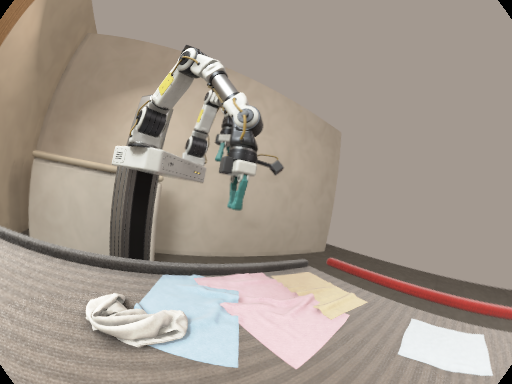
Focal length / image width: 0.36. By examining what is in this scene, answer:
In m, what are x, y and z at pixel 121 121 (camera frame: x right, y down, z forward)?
(-1.457, -0.763, 1.547)

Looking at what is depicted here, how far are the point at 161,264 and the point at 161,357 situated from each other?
15.50 inches

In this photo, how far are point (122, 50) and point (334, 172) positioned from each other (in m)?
4.013

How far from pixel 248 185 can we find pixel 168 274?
191.7 centimetres

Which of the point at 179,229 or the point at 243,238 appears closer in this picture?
the point at 179,229

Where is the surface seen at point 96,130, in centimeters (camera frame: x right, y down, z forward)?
(-170.9, -65.9, 139.9)

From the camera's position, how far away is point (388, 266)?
259.4cm

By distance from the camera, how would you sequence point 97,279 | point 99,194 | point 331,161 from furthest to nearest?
point 331,161, point 99,194, point 97,279

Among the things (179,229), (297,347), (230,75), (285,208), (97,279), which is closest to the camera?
(297,347)

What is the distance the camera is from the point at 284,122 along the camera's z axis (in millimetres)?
2695

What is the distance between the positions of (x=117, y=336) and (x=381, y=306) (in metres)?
0.821

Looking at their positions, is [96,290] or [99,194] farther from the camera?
[99,194]

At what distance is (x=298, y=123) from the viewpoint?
2.851m

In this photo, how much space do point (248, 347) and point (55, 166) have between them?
1945mm

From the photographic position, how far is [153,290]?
447mm

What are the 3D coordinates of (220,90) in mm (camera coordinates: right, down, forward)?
(-90, -257, 418)

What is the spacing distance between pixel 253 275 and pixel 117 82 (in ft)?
7.684

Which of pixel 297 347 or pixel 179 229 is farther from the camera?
pixel 179 229

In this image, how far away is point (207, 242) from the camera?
7.175 ft

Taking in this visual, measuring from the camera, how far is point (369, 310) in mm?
486

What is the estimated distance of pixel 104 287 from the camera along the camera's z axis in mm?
357

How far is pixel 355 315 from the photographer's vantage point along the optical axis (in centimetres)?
46.2

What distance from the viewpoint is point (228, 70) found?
7.042 ft
